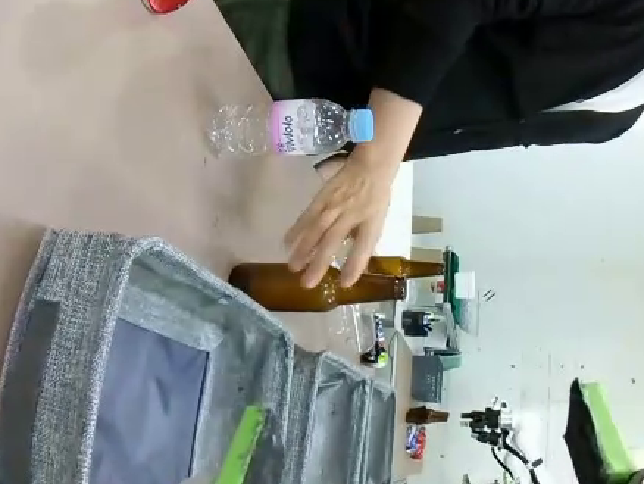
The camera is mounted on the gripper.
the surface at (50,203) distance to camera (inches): 13
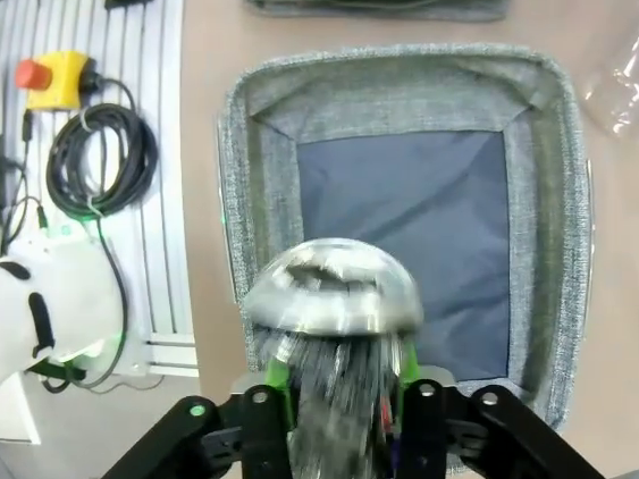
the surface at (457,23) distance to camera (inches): 11
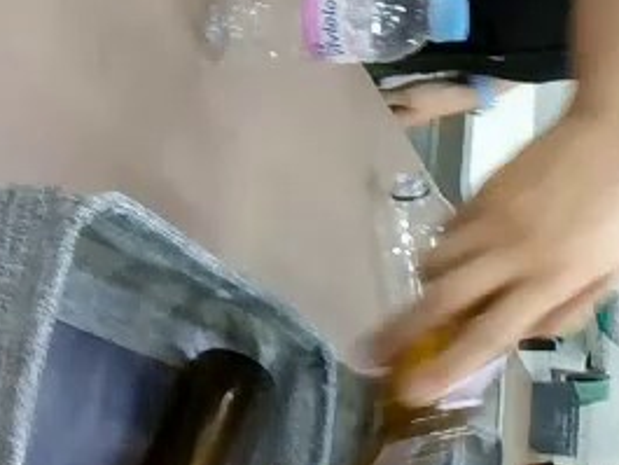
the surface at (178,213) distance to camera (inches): 21
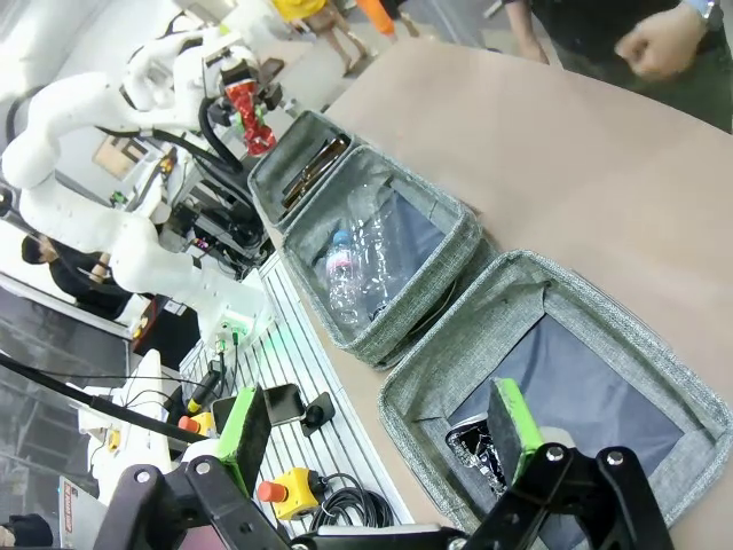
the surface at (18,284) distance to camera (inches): 100
